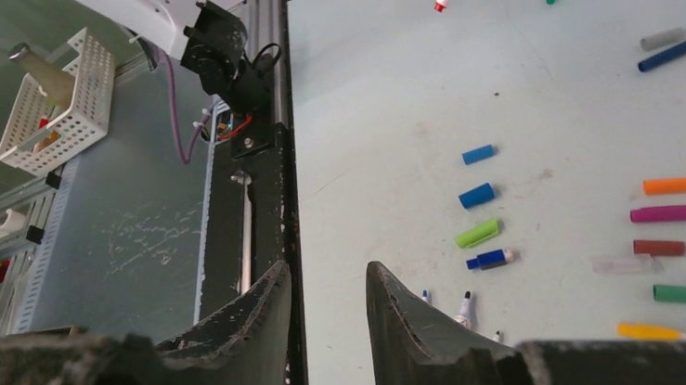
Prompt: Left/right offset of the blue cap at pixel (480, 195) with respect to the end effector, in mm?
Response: 147 millimeters right to line up with the blue cap at pixel (480, 195).

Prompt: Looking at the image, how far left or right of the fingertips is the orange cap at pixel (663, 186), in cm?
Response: Approximately 27.5 centimeters right.

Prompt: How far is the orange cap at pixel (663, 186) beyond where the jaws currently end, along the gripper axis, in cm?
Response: 14.9 centimeters in the pointing direction.

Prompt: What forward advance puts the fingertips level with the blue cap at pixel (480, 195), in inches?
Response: Roughly 7.3 inches ahead of the tips.

